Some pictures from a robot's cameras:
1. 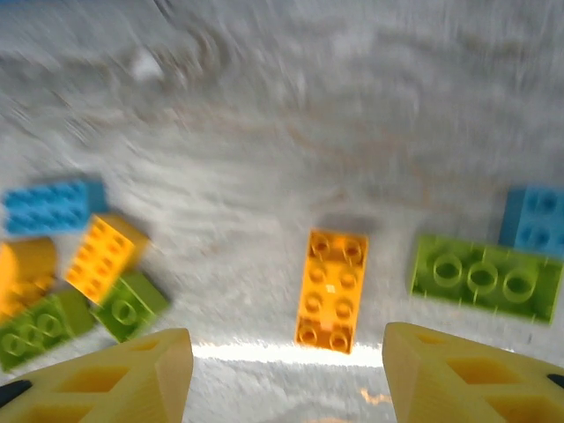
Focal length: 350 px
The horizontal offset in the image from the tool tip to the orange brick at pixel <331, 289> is 0.024 m right.
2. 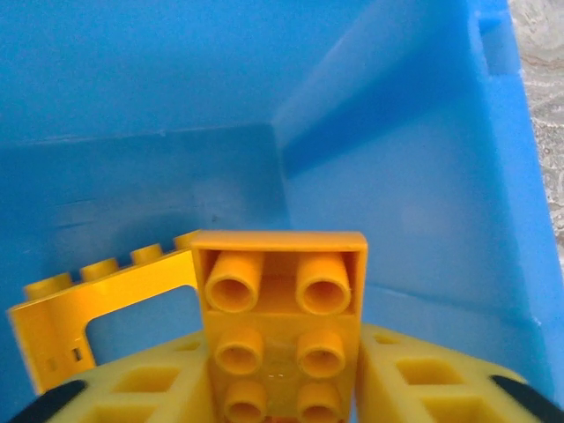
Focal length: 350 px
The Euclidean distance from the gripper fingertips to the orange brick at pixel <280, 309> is 0.030 m.
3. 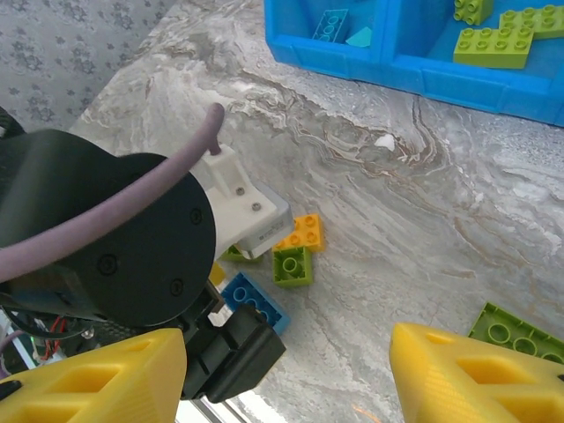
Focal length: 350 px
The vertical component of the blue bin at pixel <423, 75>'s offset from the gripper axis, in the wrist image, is 0.052 m up.
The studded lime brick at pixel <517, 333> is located 0.218 m from the end effector's fingertips.
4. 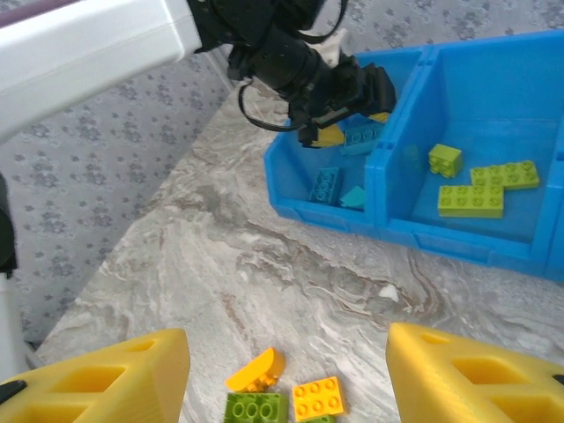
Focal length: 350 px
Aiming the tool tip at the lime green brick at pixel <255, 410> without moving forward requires 0.028 m left and 0.258 m down.
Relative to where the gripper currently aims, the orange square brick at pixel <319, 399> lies 0.034 m right and 0.231 m down.
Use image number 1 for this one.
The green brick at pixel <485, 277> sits 0.120 m from the gripper's fingertips.
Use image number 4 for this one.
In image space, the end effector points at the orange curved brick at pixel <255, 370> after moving down.
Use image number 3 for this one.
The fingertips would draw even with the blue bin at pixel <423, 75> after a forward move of 0.267 m.
